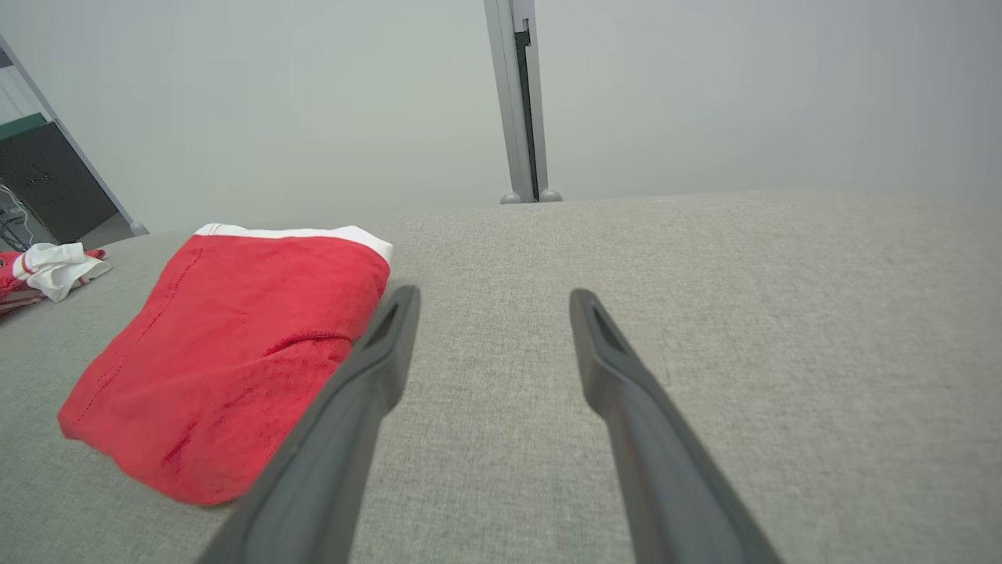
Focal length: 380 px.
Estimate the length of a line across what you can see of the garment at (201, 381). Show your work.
Actual size ~ 15.7 cm
Opposite edges: (131, 476), (316, 229)
Size in pixels = sqrt((316 - 131)**2 + (476 - 229)**2) = 309 px
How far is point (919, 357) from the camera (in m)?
0.176
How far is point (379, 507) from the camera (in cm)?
15.9
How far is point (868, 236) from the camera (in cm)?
25.8
